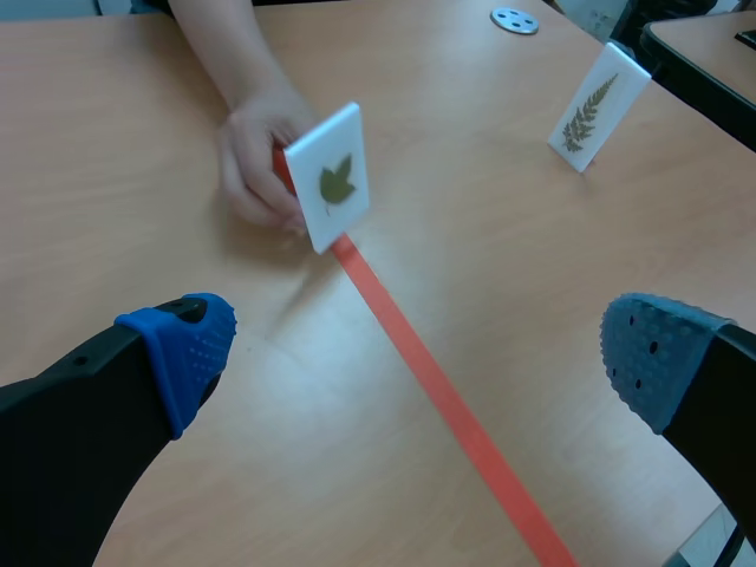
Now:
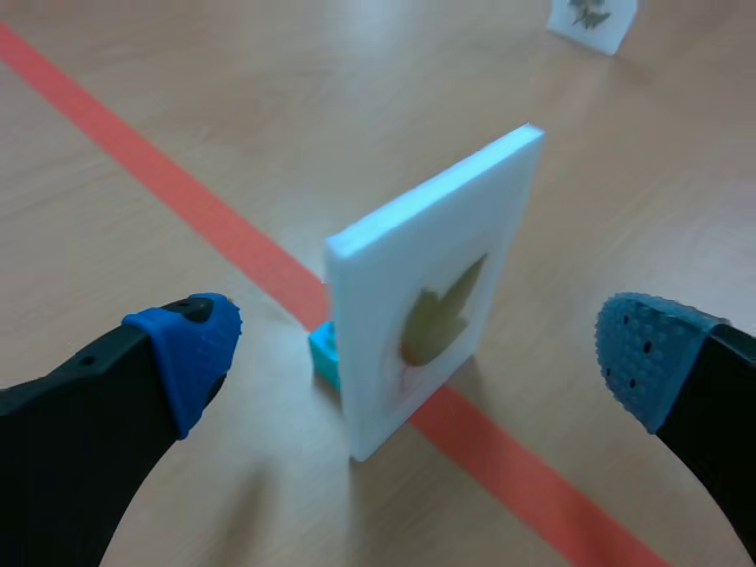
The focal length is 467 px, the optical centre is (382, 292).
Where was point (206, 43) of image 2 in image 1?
[337, 99]
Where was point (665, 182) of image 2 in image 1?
[566, 256]
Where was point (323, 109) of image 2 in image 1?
[392, 161]
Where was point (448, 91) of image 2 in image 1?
[467, 169]
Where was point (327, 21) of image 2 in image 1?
[412, 103]
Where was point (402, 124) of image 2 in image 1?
[433, 182]
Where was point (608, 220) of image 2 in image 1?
[522, 266]
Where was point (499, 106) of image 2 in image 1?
[492, 186]
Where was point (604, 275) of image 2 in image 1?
[505, 291]
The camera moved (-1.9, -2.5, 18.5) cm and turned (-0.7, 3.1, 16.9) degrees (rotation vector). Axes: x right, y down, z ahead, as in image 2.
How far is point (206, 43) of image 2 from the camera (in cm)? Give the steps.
Same point in image 1: (337, 99)
Lens distortion: small
Without the rotation = (337, 99) rotated by (0.7, -3.1, -16.9) degrees = (255, 116)
Parallax in y = 116 − 43 = 73 px
Pixels from centre = 116 − 292 = -176 px
Depth = (focal length × move down − pixels from centre × move ahead) ÷ parallax = (467 × (-2.5) − (-176) × 18.5) ÷ 73 = (-1167.5 − (-3256)) ÷ 73 = 2088.5 ÷ 73 = 28.6 cm
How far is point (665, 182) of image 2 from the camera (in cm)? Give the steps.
Same point in image 1: (566, 256)
Lens distortion: small
Without the rotation = (566, 256) rotated by (0.7, -3.1, -16.9) degrees = (519, 204)
Parallax in x = 519 − 665 = -146 px
Pixels from centre = 519 − 382 = 137 px
Depth = (focal length × move right − pixels from centre × move ahead) ÷ parallax = (467 × (-1.9) − 137 × 18.5) ÷ (-146) = (-887.3 − 2534.5) ÷ (-146) = -3421.8 ÷ (-146) = 23.4 cm
